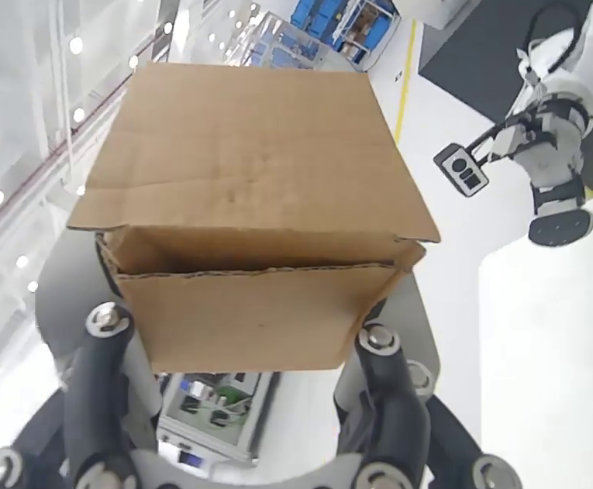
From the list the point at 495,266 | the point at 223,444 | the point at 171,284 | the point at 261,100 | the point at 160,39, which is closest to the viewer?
the point at 171,284

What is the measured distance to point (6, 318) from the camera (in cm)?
674.2

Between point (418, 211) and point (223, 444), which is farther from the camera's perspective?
point (223, 444)

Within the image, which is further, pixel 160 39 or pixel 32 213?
pixel 160 39

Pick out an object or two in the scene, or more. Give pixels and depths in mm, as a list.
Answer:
- carton (243, 202): 88 mm

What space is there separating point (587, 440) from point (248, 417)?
296.0cm

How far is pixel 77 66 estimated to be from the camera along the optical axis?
21.441ft

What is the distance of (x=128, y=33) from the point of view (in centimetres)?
735.7

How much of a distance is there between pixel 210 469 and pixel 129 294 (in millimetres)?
4398

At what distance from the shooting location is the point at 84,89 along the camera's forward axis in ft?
22.32

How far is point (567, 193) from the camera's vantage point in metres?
0.41

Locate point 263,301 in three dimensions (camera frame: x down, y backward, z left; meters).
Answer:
(0.016, -0.102, 0.009)

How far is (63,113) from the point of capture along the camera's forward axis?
20.746ft

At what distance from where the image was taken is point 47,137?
6.63 meters

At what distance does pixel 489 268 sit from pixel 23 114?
790.3 centimetres

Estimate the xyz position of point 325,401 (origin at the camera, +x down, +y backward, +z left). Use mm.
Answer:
(1044, -2500, -191)

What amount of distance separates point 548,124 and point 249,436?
3177 millimetres

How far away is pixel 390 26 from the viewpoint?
6.68 meters
